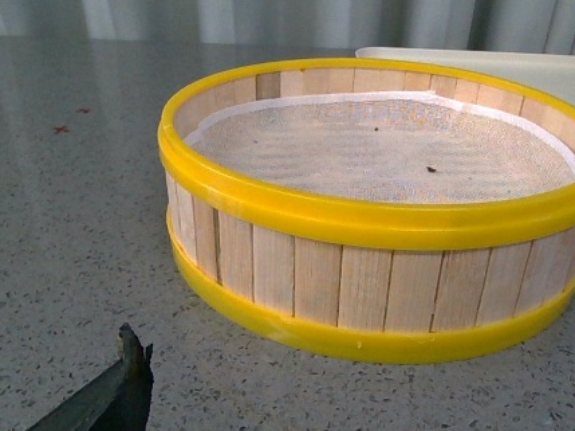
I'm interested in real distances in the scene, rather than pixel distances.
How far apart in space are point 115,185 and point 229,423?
0.204m

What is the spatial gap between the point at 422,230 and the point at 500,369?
0.072 meters

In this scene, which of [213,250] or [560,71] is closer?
[213,250]

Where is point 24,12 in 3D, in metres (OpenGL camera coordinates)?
(-0.343, 0.264, -0.742)

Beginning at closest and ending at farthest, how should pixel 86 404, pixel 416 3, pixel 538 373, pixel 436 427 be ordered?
pixel 86 404
pixel 436 427
pixel 538 373
pixel 416 3

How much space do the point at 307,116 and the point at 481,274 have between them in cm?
20.3

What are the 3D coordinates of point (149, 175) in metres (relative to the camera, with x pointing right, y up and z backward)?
(-0.089, 0.025, -0.356)

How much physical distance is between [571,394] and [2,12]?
78.4 centimetres

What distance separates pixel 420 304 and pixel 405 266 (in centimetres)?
1.8

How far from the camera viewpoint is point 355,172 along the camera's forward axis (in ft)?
0.972

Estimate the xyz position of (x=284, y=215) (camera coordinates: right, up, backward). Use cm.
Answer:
(-0.1, 0.0, -18.6)

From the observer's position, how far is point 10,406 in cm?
18.5

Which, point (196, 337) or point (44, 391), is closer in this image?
point (44, 391)

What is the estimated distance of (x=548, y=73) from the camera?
0.643 m

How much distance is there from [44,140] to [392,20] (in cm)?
50.1

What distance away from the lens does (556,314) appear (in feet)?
0.734

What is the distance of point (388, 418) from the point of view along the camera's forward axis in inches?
7.09

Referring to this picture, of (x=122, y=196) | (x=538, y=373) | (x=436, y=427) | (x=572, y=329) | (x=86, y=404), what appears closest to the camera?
(x=86, y=404)

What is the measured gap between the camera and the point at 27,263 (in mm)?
262

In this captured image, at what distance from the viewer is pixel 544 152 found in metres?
0.294

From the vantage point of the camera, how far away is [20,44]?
2.317 feet

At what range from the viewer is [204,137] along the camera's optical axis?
0.990 feet

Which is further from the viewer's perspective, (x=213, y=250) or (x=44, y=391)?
(x=213, y=250)
